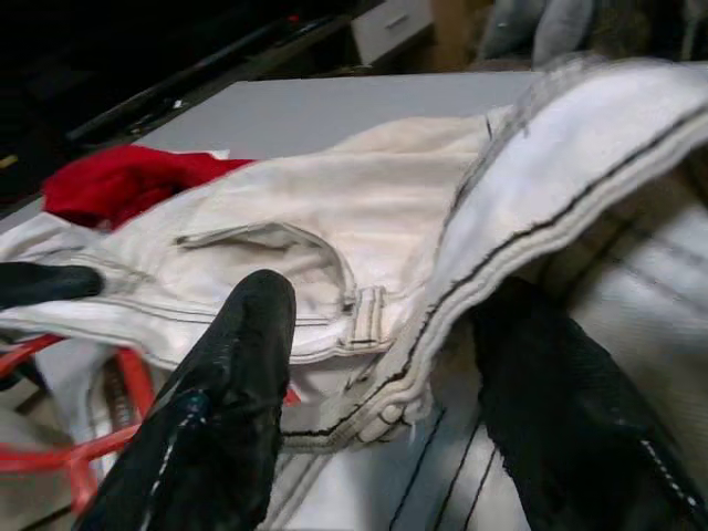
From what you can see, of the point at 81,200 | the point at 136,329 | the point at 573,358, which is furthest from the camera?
the point at 81,200

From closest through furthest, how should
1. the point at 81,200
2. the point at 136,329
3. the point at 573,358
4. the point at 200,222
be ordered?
the point at 573,358 → the point at 136,329 → the point at 200,222 → the point at 81,200

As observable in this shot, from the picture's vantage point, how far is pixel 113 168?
1.564 ft

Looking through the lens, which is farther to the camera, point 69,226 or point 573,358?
point 69,226

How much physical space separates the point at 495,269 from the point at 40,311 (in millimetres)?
272

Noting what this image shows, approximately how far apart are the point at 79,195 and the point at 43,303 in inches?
10.09

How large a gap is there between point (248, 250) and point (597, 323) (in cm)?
23.3

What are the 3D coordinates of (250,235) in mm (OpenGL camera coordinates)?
(-64, 14, -284)

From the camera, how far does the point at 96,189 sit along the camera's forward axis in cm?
46.7

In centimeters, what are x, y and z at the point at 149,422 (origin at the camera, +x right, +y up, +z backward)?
(-2.8, -2.3, -6.2)

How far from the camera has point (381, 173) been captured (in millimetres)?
276

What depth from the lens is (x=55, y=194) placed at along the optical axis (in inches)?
18.98

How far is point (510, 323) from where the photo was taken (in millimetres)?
71

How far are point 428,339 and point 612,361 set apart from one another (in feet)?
0.090

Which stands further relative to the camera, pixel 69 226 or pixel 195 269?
pixel 69 226

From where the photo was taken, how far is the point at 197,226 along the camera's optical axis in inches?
12.02

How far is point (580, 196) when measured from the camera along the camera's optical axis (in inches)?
2.49

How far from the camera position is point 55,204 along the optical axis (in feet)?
1.562

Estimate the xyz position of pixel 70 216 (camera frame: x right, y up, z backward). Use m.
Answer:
(-0.297, 0.043, -0.473)

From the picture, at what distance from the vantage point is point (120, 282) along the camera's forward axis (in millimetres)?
279

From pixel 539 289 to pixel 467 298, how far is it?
14mm

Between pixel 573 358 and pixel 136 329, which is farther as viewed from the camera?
pixel 136 329

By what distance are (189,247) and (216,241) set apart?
19 millimetres
